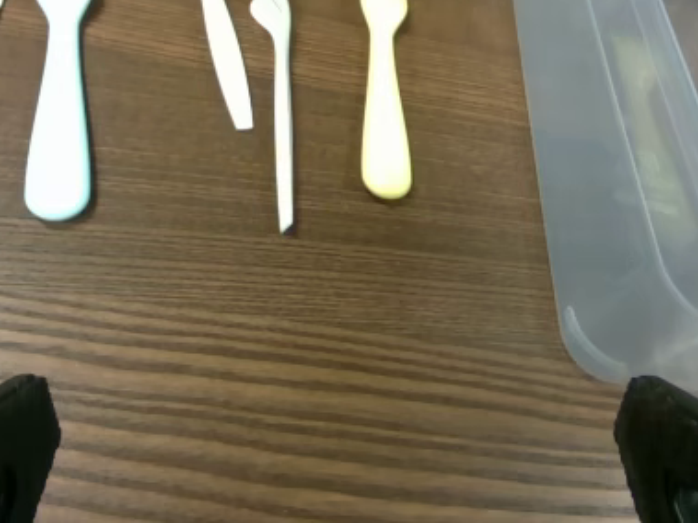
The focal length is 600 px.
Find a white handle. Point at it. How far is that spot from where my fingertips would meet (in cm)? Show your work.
Where the fingertips would meet: at (335, 404), depth ≈ 9.5 cm
White handle: at (59, 148), depth ≈ 22.7 cm
Forward = object depth − fingertip depth = 22.7 − 9.5 = 13.2 cm
Right of the fingertips ≈ -10.6 cm
Down from the fingertips ≈ -5.1 cm
Straight-line distance = √(forward² + right² + down²) = √(13.2² + (-10.6)² + (-5.1)²) = 17.7 cm
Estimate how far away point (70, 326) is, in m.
0.197
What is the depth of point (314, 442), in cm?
19.4
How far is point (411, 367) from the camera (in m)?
0.217
